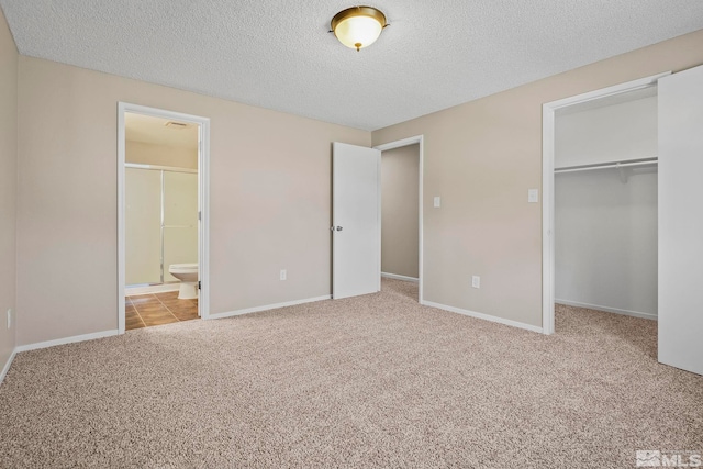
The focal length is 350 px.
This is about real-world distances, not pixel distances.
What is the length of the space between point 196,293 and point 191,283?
0.17 metres

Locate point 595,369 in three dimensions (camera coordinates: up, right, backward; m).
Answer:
(-0.90, 1.63, -2.33)

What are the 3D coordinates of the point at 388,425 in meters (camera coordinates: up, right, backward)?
(-0.92, 0.18, -1.68)

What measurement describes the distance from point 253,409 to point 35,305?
2150mm

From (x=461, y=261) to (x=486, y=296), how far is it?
44 centimetres

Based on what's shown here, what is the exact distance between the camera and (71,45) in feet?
8.24

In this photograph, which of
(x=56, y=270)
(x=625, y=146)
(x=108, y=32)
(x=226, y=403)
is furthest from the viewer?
(x=625, y=146)

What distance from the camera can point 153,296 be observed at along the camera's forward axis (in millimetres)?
4844

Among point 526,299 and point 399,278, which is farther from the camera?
point 399,278

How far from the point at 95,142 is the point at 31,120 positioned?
407 mm

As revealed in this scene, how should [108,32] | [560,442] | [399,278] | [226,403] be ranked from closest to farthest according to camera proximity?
[560,442] → [226,403] → [108,32] → [399,278]

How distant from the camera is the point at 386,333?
3.10 meters

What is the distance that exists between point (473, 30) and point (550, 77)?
3.87 ft

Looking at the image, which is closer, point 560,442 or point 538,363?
point 560,442

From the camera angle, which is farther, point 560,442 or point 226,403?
point 226,403

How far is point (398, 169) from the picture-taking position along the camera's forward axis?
20.3ft

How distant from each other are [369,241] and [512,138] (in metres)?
2.19

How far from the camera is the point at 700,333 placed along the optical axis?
7.34ft

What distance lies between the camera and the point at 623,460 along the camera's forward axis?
1425mm

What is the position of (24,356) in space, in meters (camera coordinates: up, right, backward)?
(-0.88, -2.37, -2.53)

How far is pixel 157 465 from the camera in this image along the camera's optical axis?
1.39 metres

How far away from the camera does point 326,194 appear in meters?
4.52

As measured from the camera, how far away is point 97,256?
9.69ft
